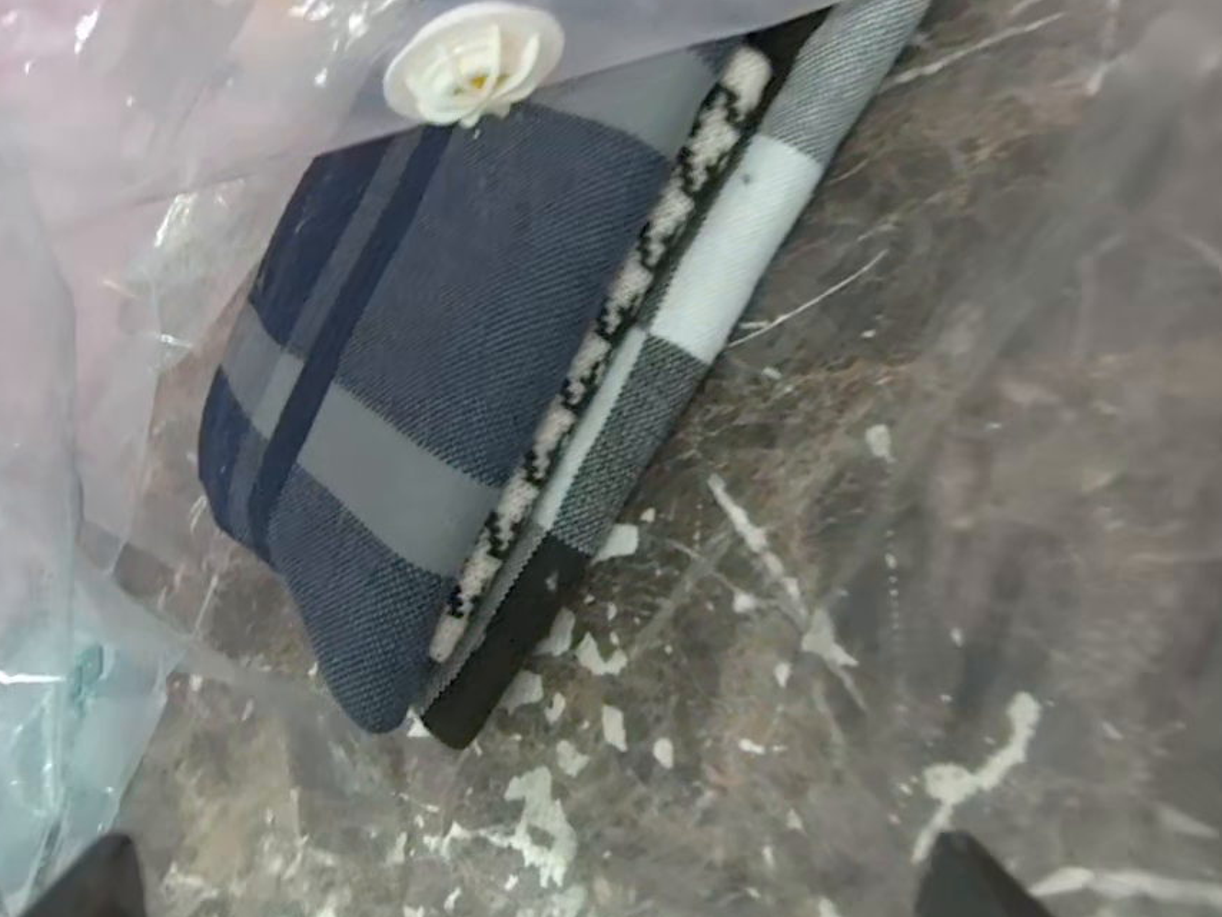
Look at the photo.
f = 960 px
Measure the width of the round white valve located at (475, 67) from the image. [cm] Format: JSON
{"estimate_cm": 3.4}
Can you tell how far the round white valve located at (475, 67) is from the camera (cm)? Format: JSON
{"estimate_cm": 29.0}
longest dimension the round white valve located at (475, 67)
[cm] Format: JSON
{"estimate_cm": 6.0}
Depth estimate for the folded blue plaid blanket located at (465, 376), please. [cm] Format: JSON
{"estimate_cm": 31.4}
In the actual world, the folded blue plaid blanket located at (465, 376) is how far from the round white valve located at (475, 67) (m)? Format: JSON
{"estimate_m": 0.091}
